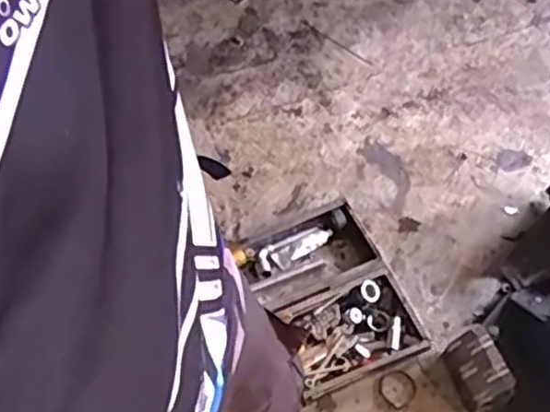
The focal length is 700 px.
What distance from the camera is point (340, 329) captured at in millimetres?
1377

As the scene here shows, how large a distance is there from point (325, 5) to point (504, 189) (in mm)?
684

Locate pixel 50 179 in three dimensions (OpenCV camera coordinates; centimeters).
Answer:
(-8.3, -1.0, 25.6)

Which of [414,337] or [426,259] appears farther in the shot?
[426,259]

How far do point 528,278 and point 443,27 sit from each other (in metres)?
0.75

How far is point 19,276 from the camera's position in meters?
0.26

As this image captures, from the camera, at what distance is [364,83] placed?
5.638 ft

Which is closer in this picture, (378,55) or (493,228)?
(493,228)

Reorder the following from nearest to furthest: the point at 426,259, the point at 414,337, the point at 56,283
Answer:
the point at 56,283 < the point at 414,337 < the point at 426,259

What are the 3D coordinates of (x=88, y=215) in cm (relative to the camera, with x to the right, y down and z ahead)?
(-7.5, 0.4, 28.1)

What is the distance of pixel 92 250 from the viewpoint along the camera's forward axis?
0.29 metres

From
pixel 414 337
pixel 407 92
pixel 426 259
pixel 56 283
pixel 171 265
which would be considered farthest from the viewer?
pixel 407 92

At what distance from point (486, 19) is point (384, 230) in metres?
0.69

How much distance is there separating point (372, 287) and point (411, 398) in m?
0.23

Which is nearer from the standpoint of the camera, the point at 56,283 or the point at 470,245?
the point at 56,283

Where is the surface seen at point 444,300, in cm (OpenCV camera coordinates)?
(35.0, 19.7, 145.4)

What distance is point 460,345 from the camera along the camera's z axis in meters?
1.33

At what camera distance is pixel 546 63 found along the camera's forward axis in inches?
69.34

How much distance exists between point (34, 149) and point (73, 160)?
20 millimetres

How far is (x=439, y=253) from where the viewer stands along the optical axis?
1.51 m

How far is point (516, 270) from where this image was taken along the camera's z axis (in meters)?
1.41

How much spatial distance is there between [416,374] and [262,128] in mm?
665

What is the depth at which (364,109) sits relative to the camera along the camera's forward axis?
5.480 feet
